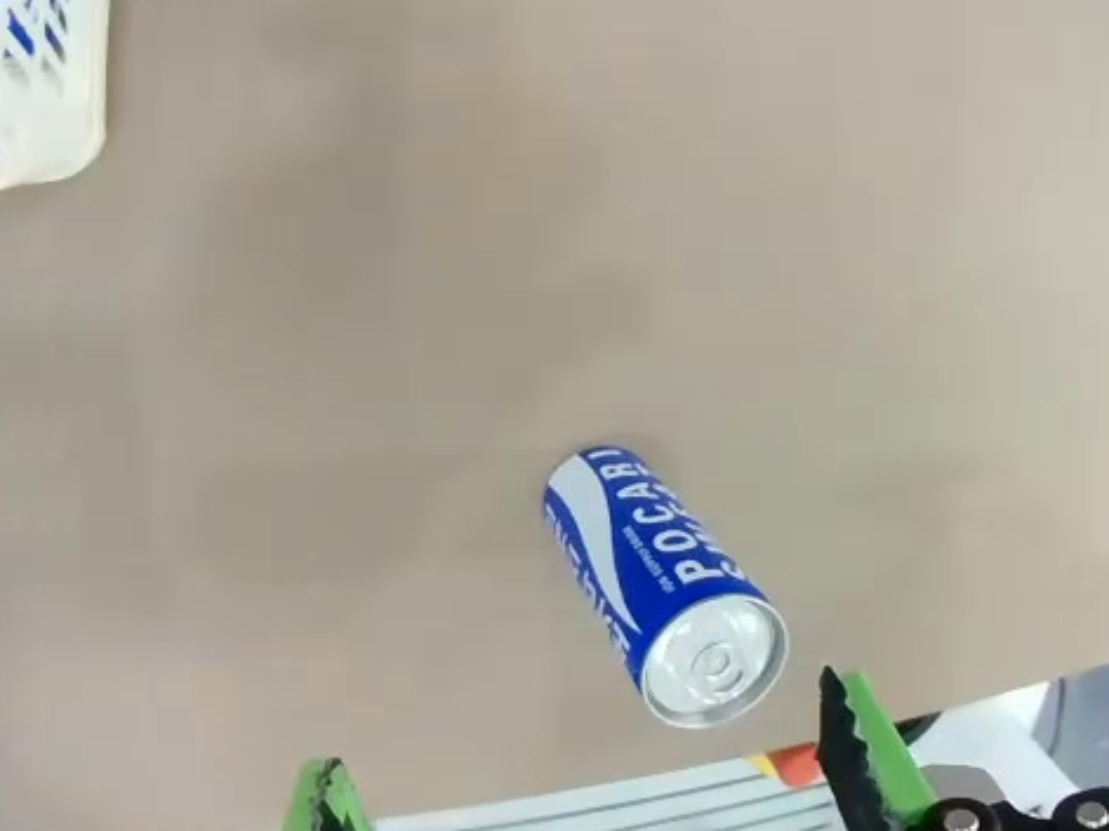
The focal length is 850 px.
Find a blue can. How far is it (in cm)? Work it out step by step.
Pixel: (660, 587)
Opposite edges: (603, 620), (717, 544)
Apparent size = √((717 - 603)² + (620 - 544)²) = 137 px
Actual size ≈ 4.6 cm
Distance = focal length × actual size / apparent size = 850 × 4.6 / 137 = 28.5 cm
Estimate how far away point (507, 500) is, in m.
0.370
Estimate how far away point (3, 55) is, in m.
0.157
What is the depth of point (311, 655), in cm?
37.2
